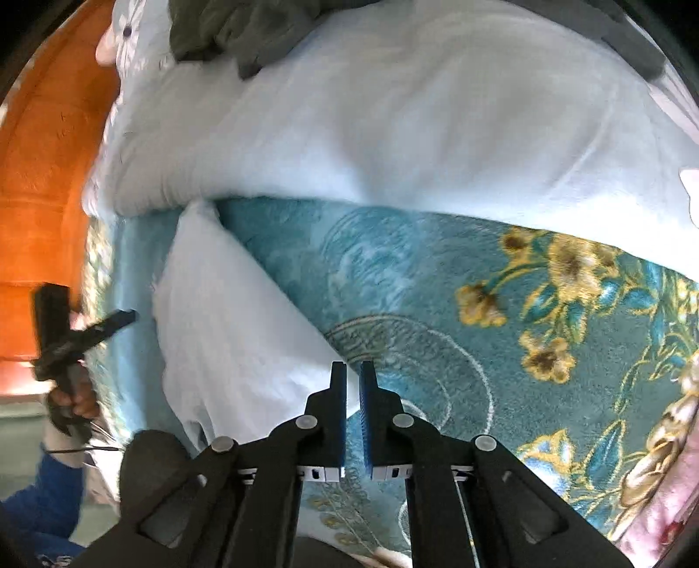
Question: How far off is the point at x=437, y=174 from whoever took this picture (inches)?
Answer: 4.7 in.

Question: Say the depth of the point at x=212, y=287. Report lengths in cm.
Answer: 21.0 cm.

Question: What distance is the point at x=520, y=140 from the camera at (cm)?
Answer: 9.1 cm.

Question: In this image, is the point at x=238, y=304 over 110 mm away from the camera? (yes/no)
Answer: Yes.

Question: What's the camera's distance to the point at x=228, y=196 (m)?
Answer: 0.212 m.

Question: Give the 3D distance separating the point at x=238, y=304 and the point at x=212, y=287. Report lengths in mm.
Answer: 36 mm.

